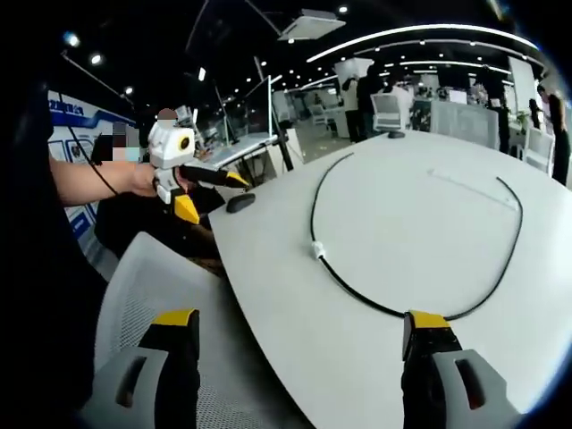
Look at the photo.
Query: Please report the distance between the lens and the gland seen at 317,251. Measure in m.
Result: 0.309 metres from the camera.
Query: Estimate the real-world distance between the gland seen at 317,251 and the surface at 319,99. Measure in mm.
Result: Straight line: 5108 millimetres.
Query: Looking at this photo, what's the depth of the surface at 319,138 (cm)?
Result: About 438.0 centimetres.
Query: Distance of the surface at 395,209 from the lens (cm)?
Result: I'd say 36.2 centimetres.
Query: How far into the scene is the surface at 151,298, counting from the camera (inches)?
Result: Roughly 8.4 inches.
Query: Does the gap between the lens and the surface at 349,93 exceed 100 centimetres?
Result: Yes
